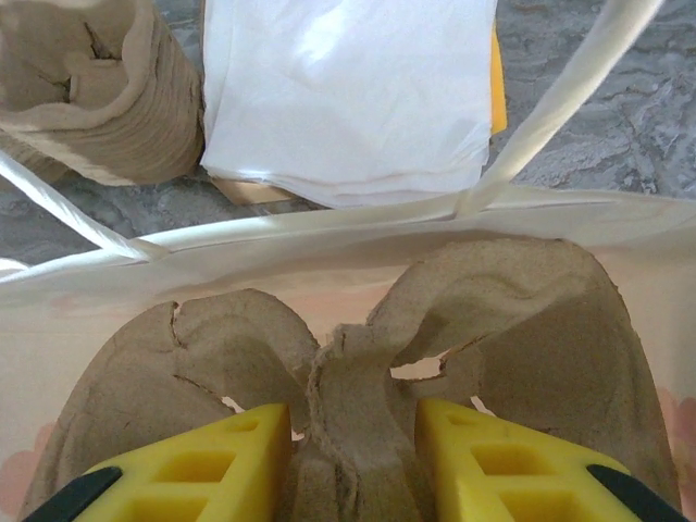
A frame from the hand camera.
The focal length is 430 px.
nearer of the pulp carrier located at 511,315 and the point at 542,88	pulp carrier located at 511,315
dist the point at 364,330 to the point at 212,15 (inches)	14
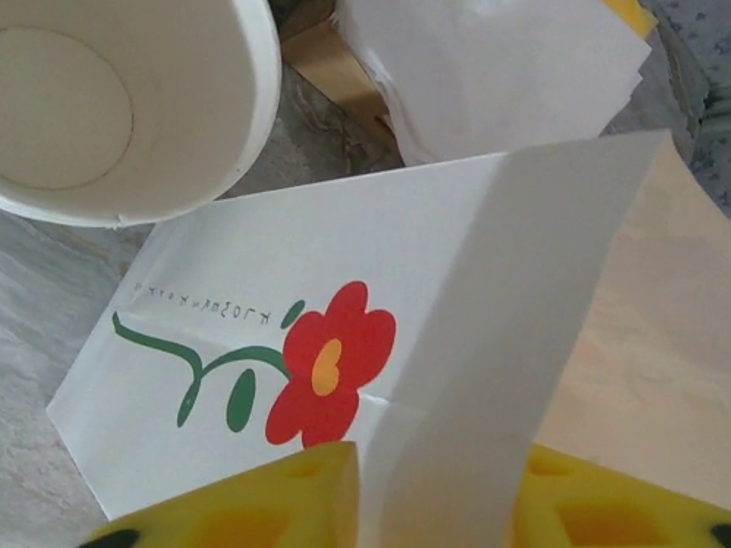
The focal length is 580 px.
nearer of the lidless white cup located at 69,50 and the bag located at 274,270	bag
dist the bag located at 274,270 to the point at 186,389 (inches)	2
